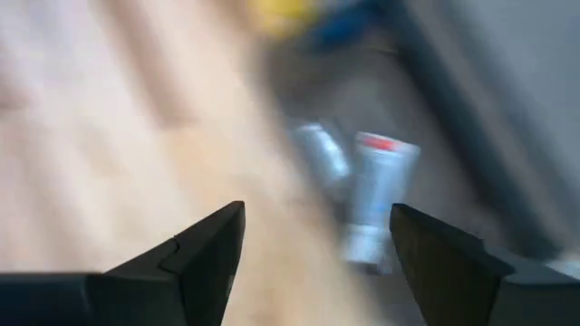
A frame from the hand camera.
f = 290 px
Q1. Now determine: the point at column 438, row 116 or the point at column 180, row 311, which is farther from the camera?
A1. The point at column 438, row 116 is the farther one.

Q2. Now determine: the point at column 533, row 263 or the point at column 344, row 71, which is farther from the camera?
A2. The point at column 344, row 71 is the farther one.

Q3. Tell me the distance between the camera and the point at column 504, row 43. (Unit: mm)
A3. 263 millimetres from the camera.

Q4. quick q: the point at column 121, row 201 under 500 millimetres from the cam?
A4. Yes

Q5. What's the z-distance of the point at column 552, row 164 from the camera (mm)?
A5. Close to 233 millimetres.

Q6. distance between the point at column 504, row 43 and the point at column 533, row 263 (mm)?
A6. Roughly 277 millimetres.

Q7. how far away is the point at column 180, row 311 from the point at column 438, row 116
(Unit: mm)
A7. About 256 millimetres apart.

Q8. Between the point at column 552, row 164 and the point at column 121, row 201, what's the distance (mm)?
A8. It comes to 356 millimetres.

